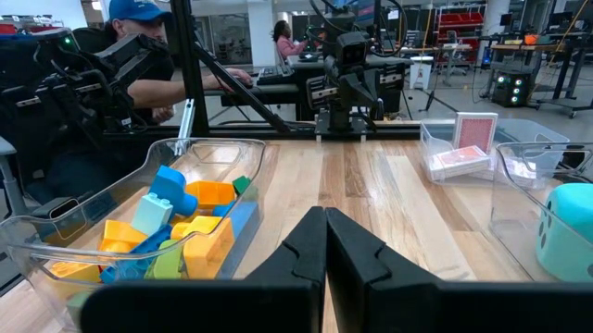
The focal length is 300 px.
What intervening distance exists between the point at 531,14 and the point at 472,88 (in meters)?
1.213

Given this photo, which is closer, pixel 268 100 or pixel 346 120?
pixel 346 120

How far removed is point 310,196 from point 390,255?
423 millimetres

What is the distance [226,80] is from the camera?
74.2 cm

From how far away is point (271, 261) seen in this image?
0.217 feet

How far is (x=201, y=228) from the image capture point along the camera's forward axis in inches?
11.81

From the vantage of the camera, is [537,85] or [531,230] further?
[537,85]

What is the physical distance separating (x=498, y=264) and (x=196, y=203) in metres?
0.359

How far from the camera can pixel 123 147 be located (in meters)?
0.853

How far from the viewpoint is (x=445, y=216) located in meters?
0.420

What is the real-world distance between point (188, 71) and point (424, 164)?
0.584 meters

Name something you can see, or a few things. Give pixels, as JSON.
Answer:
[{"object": "person", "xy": [167, 92]}]

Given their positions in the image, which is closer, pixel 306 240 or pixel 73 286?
pixel 306 240

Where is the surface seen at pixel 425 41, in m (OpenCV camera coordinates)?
(1.875, -1.857, 4.340)

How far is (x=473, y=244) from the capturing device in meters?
0.364

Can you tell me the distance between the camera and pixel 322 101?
558 mm

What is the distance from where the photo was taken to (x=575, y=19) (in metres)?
3.816

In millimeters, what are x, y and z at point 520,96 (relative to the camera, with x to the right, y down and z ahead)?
(3163, -1023, 4212)
